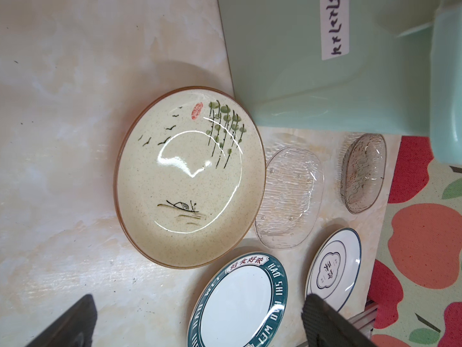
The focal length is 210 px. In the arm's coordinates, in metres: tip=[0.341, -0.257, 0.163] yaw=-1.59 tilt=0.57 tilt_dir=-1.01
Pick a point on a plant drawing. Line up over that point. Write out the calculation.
Plant drawing: at (227, 127)
Going straight down, the gripper lands at: (133, 217)
Error right in the picture: about 0.113 m
Error up in the picture: about 0.084 m
Picture right, in the arm's axes = (cos(yaw), sin(yaw)) = (cos(-1.59), sin(-1.59)) = (-0.019, -1.000)
Picture up, in the arm's axes = (-sin(yaw), cos(yaw)) = (1.000, -0.019)
Move = error right * picture right + error up * picture up = 0.113 * (-0.019, -1.000) + 0.084 * (1.000, -0.019) = (0.082, -0.115) m
Goal = tip + move = (0.341, -0.257) + (0.082, -0.115) = (0.423, -0.372) m
Distance to move = sqrt(0.082^2 + (-0.115)^2) = 0.141 m
Lined up before moving (within 0.02 m)? 0.141 >= 0.02, so no
